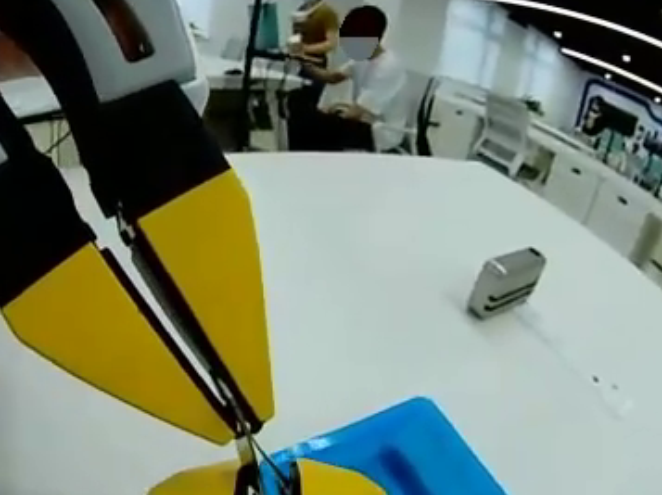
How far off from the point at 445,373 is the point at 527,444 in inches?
4.21

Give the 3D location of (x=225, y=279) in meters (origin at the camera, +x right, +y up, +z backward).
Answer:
(-0.019, -0.006, -0.069)

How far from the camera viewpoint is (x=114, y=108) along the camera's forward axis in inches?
2.42

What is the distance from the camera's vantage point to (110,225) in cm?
44.0

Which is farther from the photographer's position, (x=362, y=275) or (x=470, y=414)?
(x=362, y=275)

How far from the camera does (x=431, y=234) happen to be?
592 millimetres

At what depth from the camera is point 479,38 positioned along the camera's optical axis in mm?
4536

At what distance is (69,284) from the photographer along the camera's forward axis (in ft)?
0.18

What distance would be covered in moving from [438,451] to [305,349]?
0.15 meters

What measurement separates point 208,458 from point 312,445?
82 mm

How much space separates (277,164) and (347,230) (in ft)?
0.84

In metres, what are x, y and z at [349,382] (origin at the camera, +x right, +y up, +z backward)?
(0.018, -0.113, -0.314)

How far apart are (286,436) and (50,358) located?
0.770 feet

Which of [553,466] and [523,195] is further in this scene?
[523,195]

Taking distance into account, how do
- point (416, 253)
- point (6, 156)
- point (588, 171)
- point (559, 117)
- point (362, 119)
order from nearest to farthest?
1. point (6, 156)
2. point (416, 253)
3. point (362, 119)
4. point (588, 171)
5. point (559, 117)

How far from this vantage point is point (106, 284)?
0.194 ft

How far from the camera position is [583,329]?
0.46 metres

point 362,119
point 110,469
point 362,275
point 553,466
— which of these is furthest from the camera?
point 362,119

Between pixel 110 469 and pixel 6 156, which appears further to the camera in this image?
pixel 110 469

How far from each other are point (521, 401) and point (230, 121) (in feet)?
8.09

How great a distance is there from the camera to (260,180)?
640mm

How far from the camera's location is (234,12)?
367.7 centimetres

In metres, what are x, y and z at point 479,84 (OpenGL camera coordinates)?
(2.138, 2.256, -4.860)
